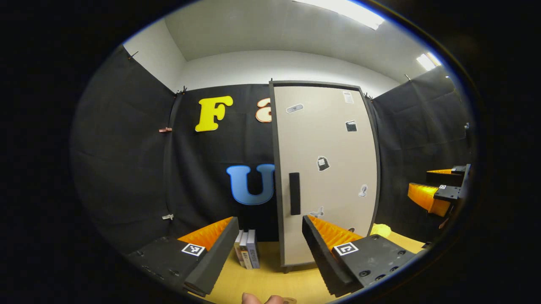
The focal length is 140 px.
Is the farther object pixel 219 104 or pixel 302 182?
pixel 219 104

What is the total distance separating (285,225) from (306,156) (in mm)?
260

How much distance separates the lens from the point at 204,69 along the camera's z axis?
1.019 m

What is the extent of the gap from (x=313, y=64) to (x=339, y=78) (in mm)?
309

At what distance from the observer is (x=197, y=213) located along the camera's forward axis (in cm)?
78.4

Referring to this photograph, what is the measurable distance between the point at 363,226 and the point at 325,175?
294 mm

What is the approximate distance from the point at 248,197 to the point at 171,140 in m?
0.729

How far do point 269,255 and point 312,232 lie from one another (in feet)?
2.616

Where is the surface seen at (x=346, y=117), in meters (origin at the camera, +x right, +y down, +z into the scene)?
(0.262, -0.140, 0.395)

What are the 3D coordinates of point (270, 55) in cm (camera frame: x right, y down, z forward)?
(1.0, -115.5, 106.0)

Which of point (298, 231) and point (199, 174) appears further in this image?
point (199, 174)

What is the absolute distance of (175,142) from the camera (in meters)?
0.814

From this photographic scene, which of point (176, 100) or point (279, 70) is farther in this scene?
point (279, 70)

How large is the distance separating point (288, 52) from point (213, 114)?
3.720 ft

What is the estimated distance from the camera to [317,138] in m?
0.395

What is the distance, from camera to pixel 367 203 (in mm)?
351

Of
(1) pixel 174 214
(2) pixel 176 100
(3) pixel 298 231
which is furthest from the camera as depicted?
(2) pixel 176 100

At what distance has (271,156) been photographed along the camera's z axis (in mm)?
878

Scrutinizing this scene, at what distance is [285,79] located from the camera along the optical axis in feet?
3.363

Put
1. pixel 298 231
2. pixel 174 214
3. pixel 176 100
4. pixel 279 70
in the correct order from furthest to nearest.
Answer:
pixel 279 70 → pixel 176 100 → pixel 174 214 → pixel 298 231

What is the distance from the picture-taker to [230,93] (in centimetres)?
95.0

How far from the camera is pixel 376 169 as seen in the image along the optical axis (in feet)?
1.184

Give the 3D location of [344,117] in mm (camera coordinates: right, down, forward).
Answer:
(254, -139, 396)
